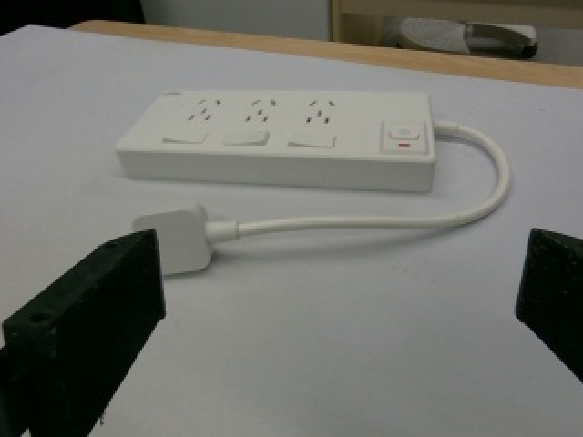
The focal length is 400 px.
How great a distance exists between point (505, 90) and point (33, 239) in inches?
14.53

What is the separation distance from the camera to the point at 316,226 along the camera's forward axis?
0.676ft

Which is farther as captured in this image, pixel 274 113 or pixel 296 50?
pixel 296 50

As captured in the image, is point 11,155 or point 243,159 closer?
point 243,159

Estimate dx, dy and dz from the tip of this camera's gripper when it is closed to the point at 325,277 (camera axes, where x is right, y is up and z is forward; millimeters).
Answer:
(5, -22, 94)

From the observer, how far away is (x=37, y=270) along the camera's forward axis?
231 mm

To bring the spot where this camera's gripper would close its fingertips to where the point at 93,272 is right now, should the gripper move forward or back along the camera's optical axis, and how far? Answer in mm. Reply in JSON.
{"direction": "back", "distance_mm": 37}

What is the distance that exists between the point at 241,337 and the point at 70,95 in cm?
34.1

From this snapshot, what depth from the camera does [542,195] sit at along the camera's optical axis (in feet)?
0.763

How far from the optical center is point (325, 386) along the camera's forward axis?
0.540 feet

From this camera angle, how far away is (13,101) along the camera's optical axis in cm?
40.4

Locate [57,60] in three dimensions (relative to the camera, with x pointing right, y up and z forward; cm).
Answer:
(-27.7, 18.7, 47.4)

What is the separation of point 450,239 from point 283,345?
0.108 metres

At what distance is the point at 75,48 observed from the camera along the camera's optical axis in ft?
1.639

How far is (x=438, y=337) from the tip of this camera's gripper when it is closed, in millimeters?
94

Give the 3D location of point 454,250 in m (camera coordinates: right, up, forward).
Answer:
(0.088, -0.017, 0.209)

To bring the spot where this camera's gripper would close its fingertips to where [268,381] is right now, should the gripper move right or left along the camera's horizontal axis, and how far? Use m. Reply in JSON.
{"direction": "left", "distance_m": 0.022}

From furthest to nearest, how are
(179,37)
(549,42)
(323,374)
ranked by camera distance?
(549,42)
(179,37)
(323,374)

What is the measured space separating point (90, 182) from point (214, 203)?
0.332ft

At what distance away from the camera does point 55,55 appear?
0.489 m

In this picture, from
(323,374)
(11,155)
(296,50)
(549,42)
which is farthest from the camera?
(549,42)

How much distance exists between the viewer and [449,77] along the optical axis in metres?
0.350

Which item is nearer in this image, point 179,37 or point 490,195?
point 490,195

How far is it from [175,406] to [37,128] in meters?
0.307

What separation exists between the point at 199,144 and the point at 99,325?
20.6cm

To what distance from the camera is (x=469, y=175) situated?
0.826ft

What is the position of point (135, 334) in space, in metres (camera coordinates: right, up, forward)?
(-0.032, -0.024, 0.083)
